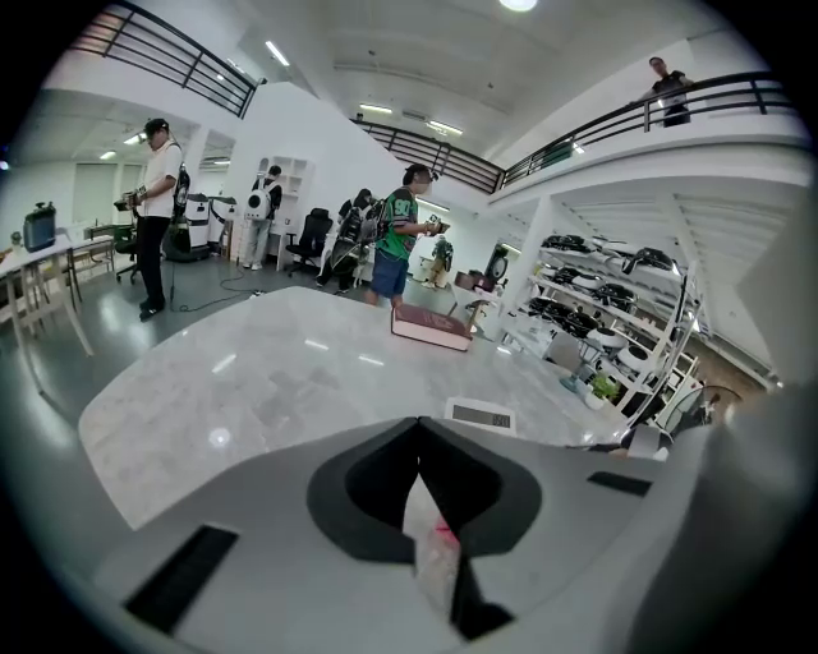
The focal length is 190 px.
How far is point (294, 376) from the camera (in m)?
0.258
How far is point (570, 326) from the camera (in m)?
1.653
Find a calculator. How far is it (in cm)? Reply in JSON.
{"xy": [485, 417], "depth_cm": 25.5}
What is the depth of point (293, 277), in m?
2.690
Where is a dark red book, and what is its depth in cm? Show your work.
Location: (433, 327)
Endpoints: (391, 316), (471, 337)
Apparent size = √((471 - 391)² + (337 - 316)²) = 83 px
Actual size ≈ 22.7 cm
Depth = focal length × actual size / apparent size = 190 × 22.7 / 83 = 52.0 cm
